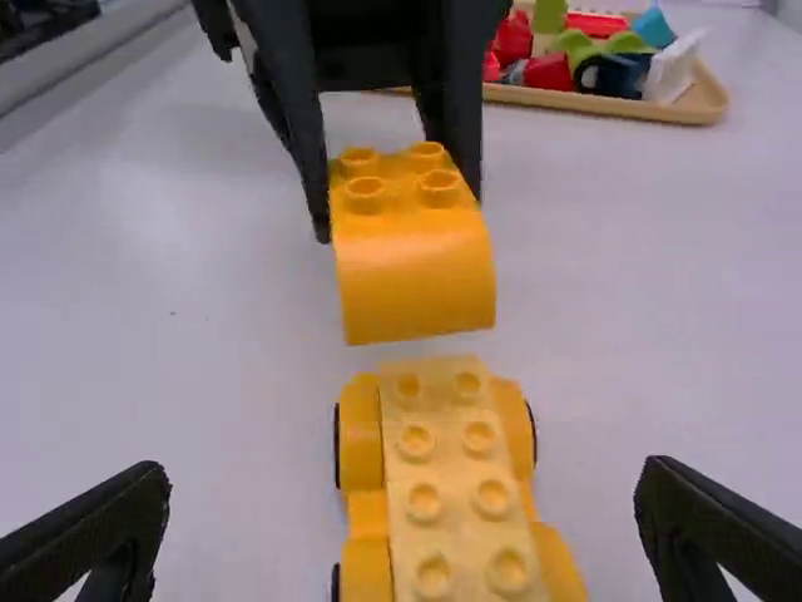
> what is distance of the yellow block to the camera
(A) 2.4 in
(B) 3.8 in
B
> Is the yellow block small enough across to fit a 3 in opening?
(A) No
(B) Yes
B
